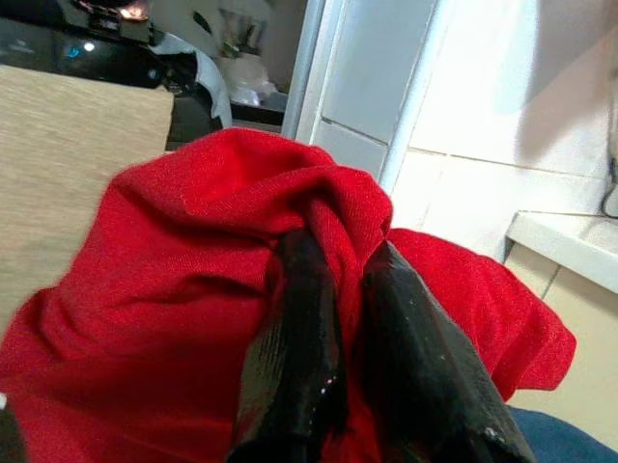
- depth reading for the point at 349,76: 38.7 cm
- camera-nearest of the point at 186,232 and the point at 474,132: the point at 186,232
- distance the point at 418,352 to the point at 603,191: 64.8 cm
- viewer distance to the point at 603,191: 55.8 cm
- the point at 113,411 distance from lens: 9.9 cm
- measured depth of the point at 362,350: 7.0 cm
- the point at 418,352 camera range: 5.9 cm
